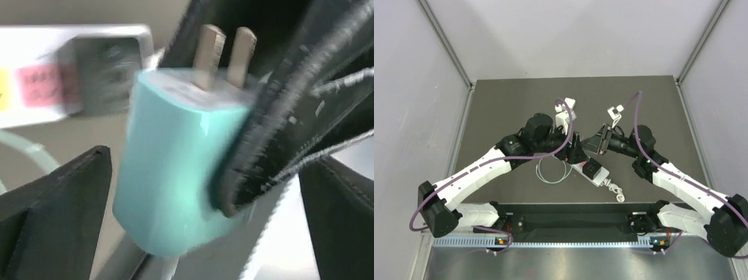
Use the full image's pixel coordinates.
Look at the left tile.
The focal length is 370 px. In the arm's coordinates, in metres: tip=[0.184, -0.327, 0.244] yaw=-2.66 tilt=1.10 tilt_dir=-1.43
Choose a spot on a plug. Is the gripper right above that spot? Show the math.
Plug: pixel (172, 153)
Going straight down, the gripper lands at: (71, 154)
Offset right in the image ≈ -0.041 m, ignoring height (the point only appears right of the landing spot because of the viewpoint)
Offset up in the image ≈ 0.000 m
Image right, in the arm's axes = (cos(yaw), sin(yaw)) = (cos(-2.66), sin(-2.66)) = (-0.886, -0.463)
Image up, in the arm's axes = (-sin(yaw), cos(yaw)) = (0.463, -0.886)
Move = offset right · image right + offset up · image up = -0.041 · (-0.886, -0.463) + 0.000 · (0.463, -0.886) = (0.036, 0.019) m
Goal = tip + move = (0.184, -0.327) + (0.036, 0.019) = (0.220, -0.308) m
Distance to move = √(0.036² + 0.019²) = 0.041 m
Lined up (within 0.02 m)? 0.041 ≥ 0.02, so no
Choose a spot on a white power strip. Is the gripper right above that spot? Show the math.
White power strip: pixel (6, 82)
Going straight down, the gripper lands at: (71, 154)
Offset right in the image ≈ -0.060 m
Offset up in the image ≈ 0.056 m
Image right, in the arm's axes = (cos(yaw), sin(yaw)) = (cos(-2.66), sin(-2.66)) = (-0.886, -0.463)
Image up, in the arm's axes = (-sin(yaw), cos(yaw)) = (0.463, -0.886)
Move = offset right · image right + offset up · image up = -0.060 · (-0.886, -0.463) + 0.056 · (0.463, -0.886) = (0.079, -0.022) m
Goal = tip + move = (0.184, -0.327) + (0.079, -0.022) = (0.263, -0.349) m
Distance to move = √(0.079² + (-0.022)²) = 0.082 m
Lined up (within 0.02 m)? 0.082 ≥ 0.02, so no
